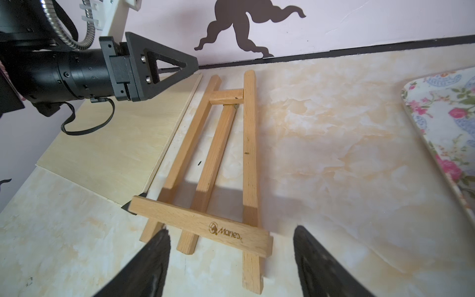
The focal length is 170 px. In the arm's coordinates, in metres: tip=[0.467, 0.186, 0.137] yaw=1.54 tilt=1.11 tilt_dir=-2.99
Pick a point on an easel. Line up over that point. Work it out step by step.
Easel: pixel (245, 235)
Where the gripper would land: (260, 249)
Error right in the image: about -0.014 m
Error up in the image: about 0.011 m
Image right, in the arm's axes = (cos(yaw), sin(yaw)) = (cos(1.54), sin(1.54)) = (0.031, 1.000)
Image up, in the arm's axes = (-sin(yaw), cos(yaw)) = (-1.000, 0.031)
Move = error right * image right + error up * image up = -0.014 * (0.031, 1.000) + 0.011 * (-1.000, 0.031) = (-0.011, -0.014) m
New position = tip + move = (0.467, 0.186) + (-0.011, -0.014) = (0.456, 0.172) m
Distance to move = sqrt((-0.011)^2 + (-0.014)^2) = 0.018 m
Lined up already (within 0.02 m)? 0.018 < 0.02, so yes
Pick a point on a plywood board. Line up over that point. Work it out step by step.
Plywood board: pixel (109, 160)
Where the gripper would land: (260, 249)
Error right in the image: about -0.332 m
Error up in the image: about 0.167 m
Image right, in the arm's axes = (cos(yaw), sin(yaw)) = (cos(1.54), sin(1.54)) = (0.031, 1.000)
Image up, in the arm's axes = (-sin(yaw), cos(yaw)) = (-1.000, 0.031)
Move = error right * image right + error up * image up = -0.332 * (0.031, 1.000) + 0.167 * (-1.000, 0.031) = (-0.177, -0.327) m
New position = tip + move = (0.467, 0.186) + (-0.177, -0.327) = (0.290, -0.141) m
Distance to move = sqrt((-0.177)^2 + (-0.327)^2) = 0.372 m
Lined up already (within 0.02 m)? 0.372 >= 0.02, so no
